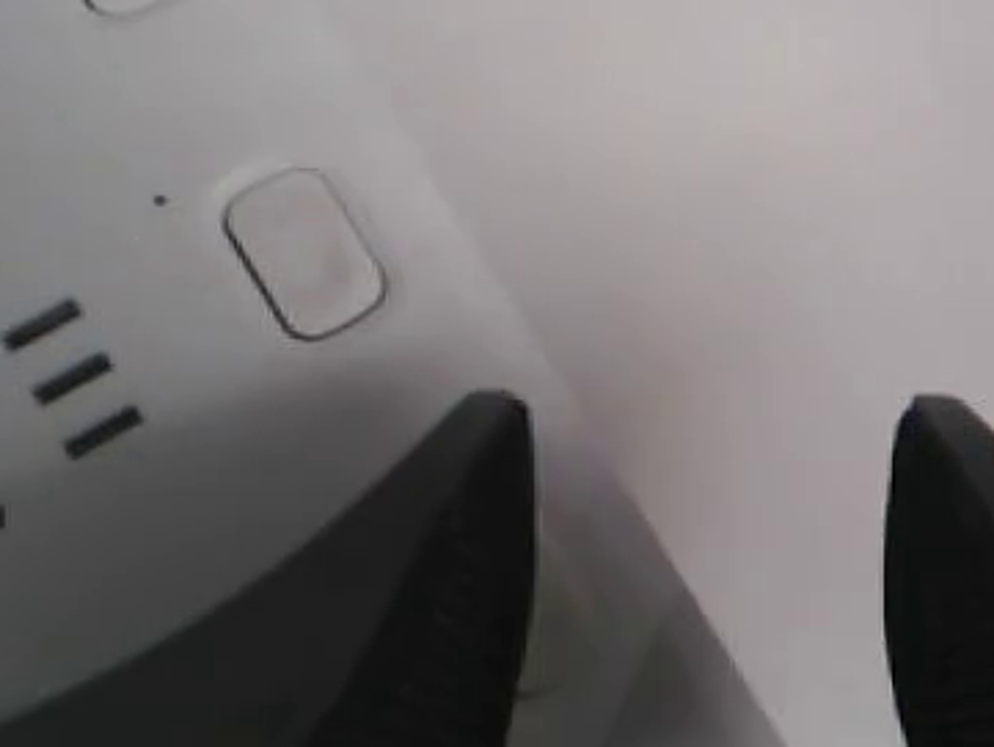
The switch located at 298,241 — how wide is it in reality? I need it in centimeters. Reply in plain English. A grasp on the switch located at 298,241 requires a jaw opening of about 1.1 centimeters.
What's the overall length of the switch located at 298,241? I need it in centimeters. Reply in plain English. From one end to the other, the switch located at 298,241 is roughly 1.8 centimeters.
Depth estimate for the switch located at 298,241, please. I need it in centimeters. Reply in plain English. The distance from the camera to the switch located at 298,241 is 14.4 centimeters.
